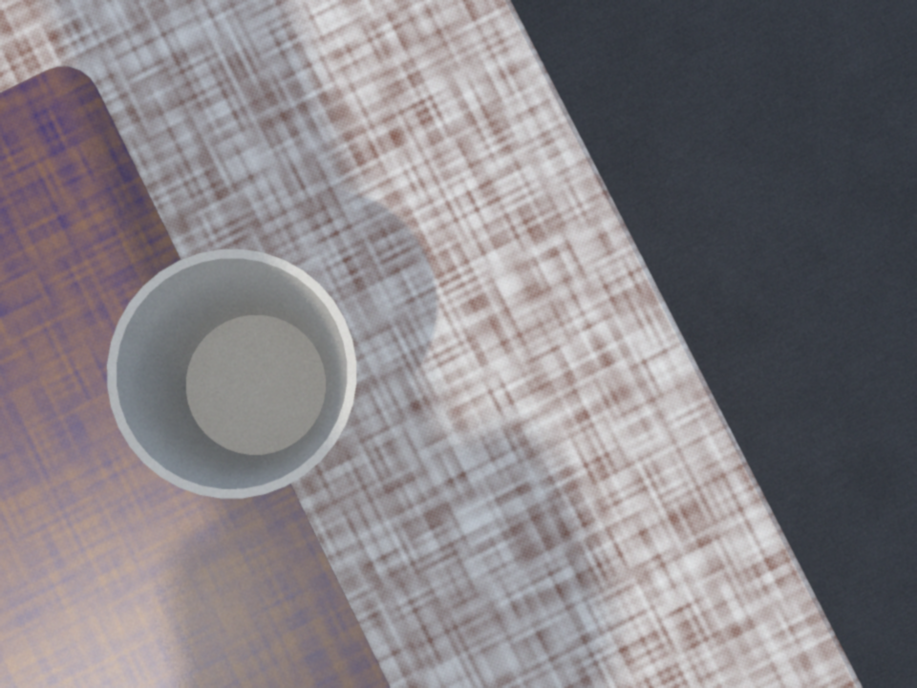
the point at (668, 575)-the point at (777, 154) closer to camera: point at (668, 575)
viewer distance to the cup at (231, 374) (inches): 31.1
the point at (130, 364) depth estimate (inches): 28.4
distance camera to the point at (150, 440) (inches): 28.3
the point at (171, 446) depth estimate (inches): 29.0
